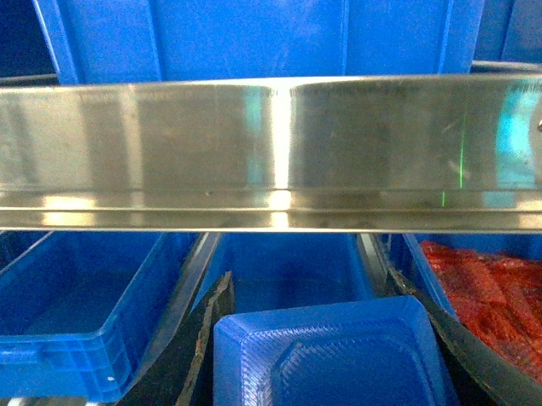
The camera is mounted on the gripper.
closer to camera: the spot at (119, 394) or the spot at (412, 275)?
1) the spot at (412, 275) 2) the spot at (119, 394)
2)
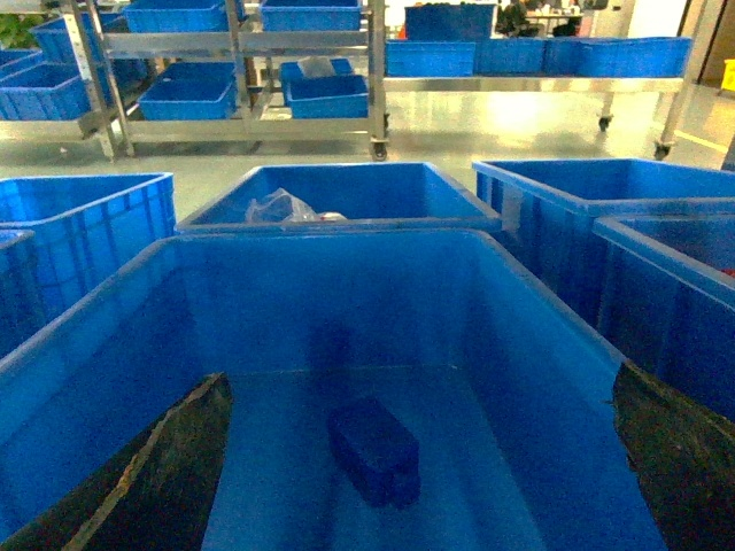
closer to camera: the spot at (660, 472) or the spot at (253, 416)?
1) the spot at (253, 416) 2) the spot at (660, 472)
2)
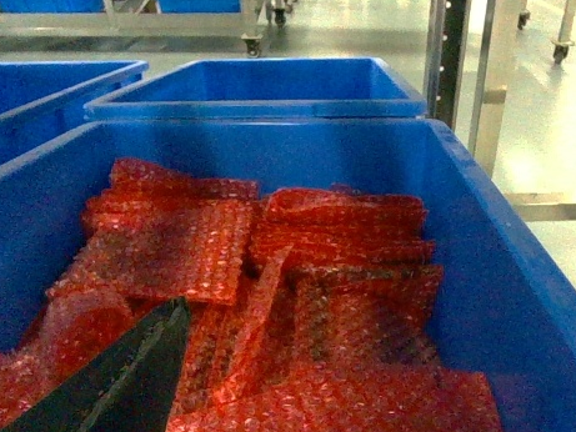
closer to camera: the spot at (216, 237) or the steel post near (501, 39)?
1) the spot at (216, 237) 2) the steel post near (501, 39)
1)
